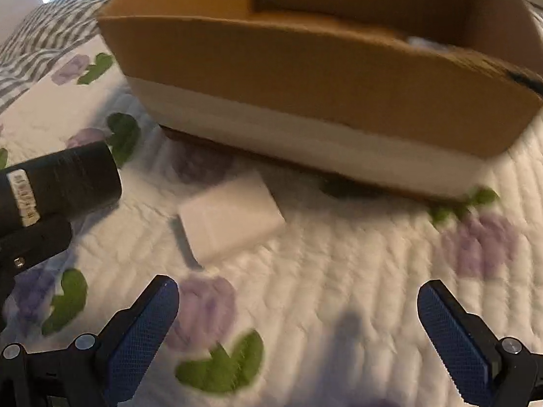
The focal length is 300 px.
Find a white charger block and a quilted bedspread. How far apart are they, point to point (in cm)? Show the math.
White charger block: at (235, 215), depth ≈ 15.9 cm
Quilted bedspread: at (328, 396), depth ≈ 11.9 cm
Difference across the image ≈ 9.7 cm
Depth difference = 15.9 - 11.9 = 4.0 cm
Distance = √(difference across the image² + depth difference²) = √(9.7² + 4.0²) = 10.5 cm
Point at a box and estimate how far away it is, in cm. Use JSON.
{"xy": [271, 38], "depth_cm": 9.5}
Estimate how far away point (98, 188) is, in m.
0.14
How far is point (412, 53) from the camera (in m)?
0.08
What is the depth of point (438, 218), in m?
0.17
